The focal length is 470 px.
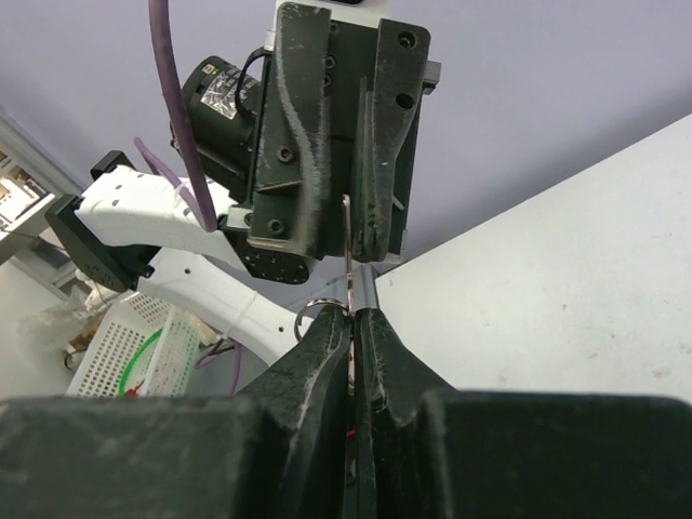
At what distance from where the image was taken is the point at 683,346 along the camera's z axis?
1.513ft

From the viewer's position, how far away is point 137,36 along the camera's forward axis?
0.598m

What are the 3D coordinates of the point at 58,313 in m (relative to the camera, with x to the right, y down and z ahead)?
(-1.553, 0.290, 2.571)

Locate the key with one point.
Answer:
(347,231)

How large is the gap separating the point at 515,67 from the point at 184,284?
20.97 inches

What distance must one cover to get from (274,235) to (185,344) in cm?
80.9

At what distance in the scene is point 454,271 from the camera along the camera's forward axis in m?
0.723

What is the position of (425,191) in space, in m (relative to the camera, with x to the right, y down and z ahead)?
(0.132, -0.111, 0.772)

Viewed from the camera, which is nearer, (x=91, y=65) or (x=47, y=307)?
(x=91, y=65)

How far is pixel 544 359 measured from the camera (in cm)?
53.9

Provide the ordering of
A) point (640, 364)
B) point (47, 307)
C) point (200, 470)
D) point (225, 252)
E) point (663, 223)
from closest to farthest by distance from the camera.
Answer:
point (200, 470)
point (225, 252)
point (640, 364)
point (663, 223)
point (47, 307)

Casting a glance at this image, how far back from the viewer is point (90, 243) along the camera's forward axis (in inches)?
17.87

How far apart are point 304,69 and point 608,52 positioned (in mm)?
651

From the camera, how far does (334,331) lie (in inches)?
4.87

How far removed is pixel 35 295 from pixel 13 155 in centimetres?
228.8

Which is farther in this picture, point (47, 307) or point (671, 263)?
point (47, 307)

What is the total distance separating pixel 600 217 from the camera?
634mm

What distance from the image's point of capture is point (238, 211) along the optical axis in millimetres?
330
